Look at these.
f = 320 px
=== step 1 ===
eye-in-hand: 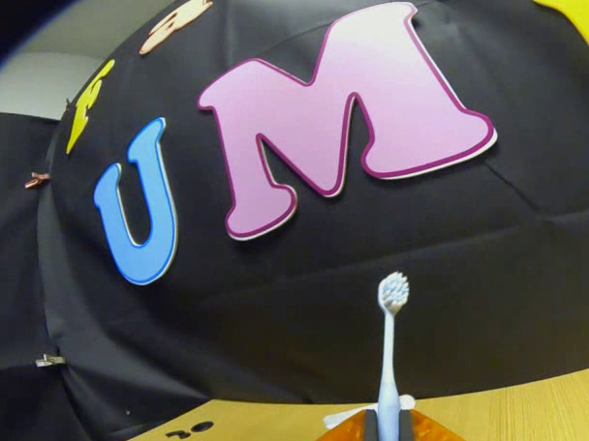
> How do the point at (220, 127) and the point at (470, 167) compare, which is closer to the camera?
The point at (470, 167)
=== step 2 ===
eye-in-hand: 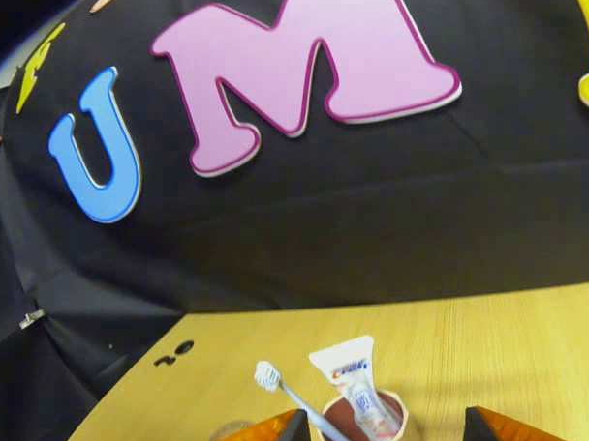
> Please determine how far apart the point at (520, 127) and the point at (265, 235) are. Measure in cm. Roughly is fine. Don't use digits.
Thirty-eight centimetres
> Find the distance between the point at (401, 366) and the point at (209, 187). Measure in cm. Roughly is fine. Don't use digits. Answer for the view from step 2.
Thirty-eight centimetres
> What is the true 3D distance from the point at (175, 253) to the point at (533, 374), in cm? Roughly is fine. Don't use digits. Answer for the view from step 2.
Sixty centimetres
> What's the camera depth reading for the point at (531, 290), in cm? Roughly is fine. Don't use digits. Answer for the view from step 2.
Thirty-five centimetres
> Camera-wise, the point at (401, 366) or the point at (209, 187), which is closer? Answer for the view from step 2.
The point at (401, 366)
